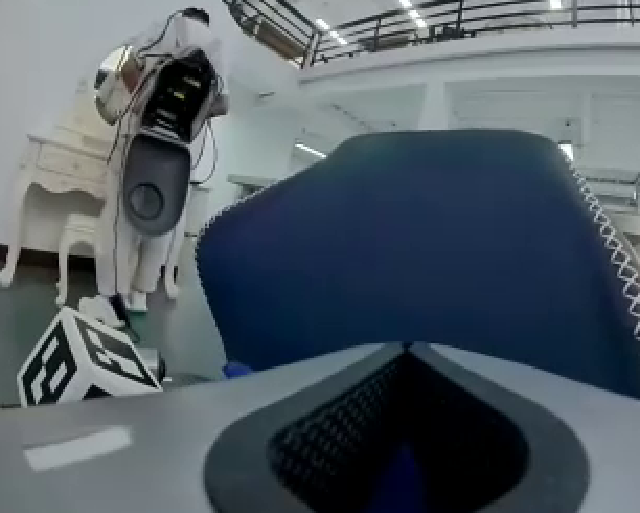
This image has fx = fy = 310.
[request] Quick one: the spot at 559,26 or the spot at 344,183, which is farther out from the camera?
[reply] It would be the spot at 559,26.
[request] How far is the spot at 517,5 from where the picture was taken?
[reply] Estimated at 2.35 metres.
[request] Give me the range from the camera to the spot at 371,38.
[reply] That's 3.76 metres.
